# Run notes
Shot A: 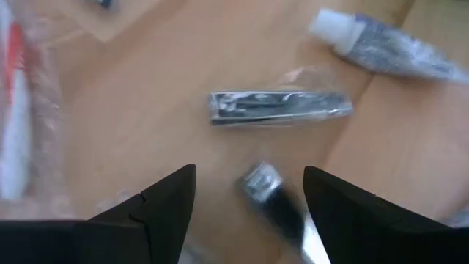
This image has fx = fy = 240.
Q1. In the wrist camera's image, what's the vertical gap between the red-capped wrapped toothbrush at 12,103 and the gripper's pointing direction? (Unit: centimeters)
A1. 3.2 cm up

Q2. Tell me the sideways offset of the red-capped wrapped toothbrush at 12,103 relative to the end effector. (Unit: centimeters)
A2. 10.8 cm left

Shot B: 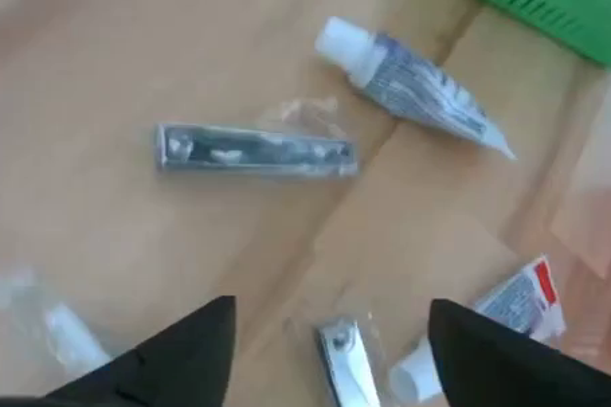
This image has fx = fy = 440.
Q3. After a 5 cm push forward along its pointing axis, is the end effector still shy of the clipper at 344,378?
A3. no

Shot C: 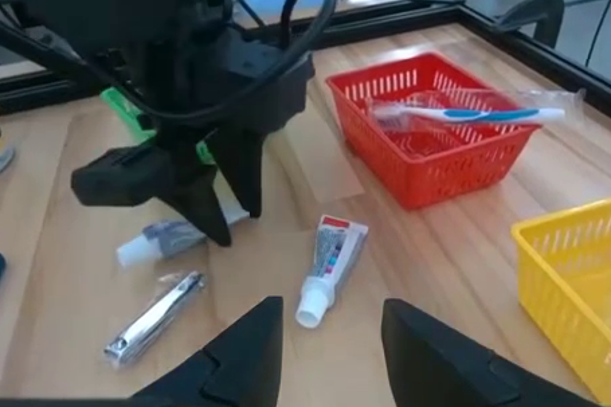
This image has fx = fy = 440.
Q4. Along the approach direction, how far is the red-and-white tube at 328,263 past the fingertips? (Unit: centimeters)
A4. about 16.7 cm

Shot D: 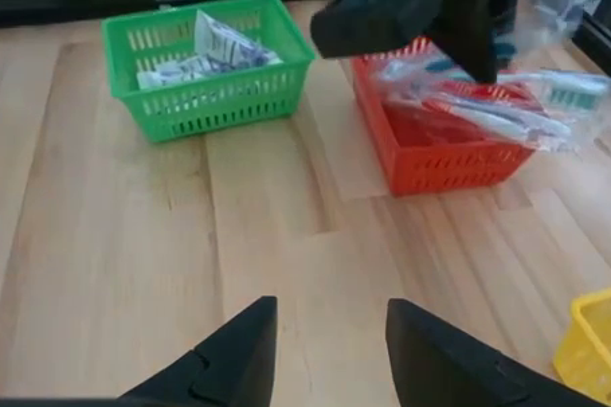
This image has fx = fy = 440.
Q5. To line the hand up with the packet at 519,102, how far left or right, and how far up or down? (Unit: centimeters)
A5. 13.9 cm right / 3.9 cm up

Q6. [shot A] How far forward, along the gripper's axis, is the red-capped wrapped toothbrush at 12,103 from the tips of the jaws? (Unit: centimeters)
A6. about 0.7 cm

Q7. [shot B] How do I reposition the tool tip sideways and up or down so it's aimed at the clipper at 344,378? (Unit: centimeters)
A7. 0.5 cm right / 4.5 cm down

